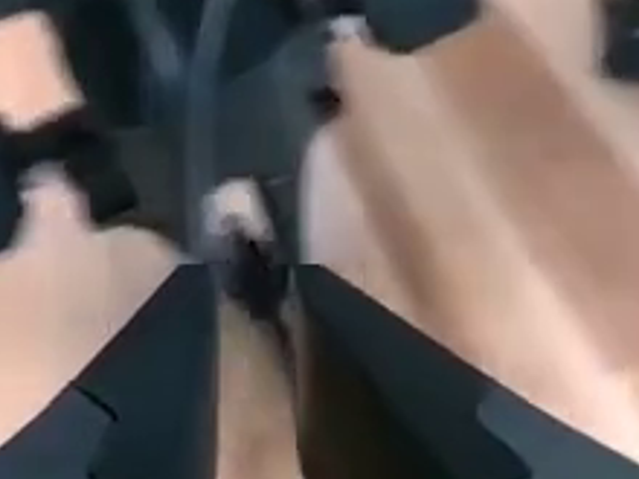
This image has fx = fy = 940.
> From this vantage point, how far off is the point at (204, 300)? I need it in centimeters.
9.3
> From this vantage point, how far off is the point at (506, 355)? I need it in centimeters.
30.3
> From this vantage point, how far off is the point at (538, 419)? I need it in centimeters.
7.4
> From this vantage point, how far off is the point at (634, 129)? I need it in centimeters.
34.3
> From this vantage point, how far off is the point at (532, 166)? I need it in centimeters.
34.3
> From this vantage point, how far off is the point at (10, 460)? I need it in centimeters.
6.3
